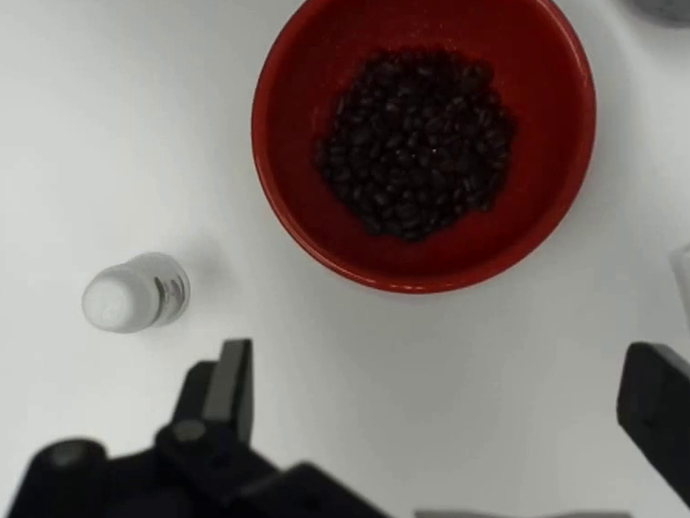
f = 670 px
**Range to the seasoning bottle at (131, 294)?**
31.5 centimetres

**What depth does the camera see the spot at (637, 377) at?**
15.7 centimetres

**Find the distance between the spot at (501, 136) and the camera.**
37.0 centimetres

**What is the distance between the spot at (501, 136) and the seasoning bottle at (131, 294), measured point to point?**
21.0 centimetres

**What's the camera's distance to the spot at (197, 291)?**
40.1 centimetres

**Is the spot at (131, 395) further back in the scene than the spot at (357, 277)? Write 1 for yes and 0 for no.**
1

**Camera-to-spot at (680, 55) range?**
36.9 centimetres

